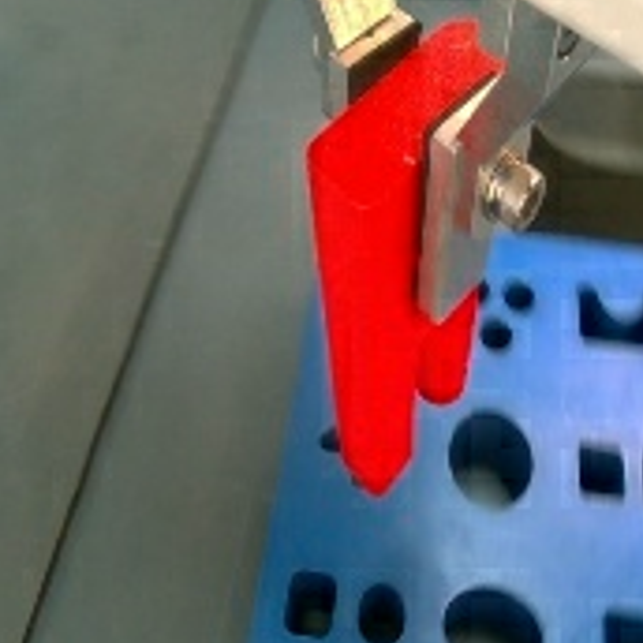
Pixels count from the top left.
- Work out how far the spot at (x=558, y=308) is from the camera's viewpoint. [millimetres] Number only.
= 330
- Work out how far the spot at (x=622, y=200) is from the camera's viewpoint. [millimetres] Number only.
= 381
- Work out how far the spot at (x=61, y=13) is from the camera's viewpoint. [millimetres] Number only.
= 410
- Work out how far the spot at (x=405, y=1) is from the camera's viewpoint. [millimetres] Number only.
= 565
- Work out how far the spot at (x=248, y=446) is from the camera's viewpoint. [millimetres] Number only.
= 365
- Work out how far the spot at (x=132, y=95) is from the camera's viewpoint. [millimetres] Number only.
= 445
